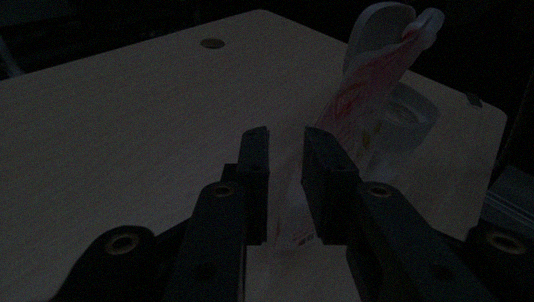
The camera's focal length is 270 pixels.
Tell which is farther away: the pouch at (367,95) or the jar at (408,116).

the jar

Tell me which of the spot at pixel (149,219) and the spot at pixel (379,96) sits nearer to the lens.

the spot at pixel (379,96)

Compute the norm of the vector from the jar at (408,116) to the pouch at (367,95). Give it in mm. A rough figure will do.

170 millimetres

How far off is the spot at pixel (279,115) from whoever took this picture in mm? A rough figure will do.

408 millimetres

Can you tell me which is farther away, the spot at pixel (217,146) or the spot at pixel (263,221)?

the spot at pixel (217,146)

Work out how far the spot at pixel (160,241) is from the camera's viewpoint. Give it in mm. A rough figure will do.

67 millimetres

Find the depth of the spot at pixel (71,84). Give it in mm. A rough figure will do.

400 millimetres

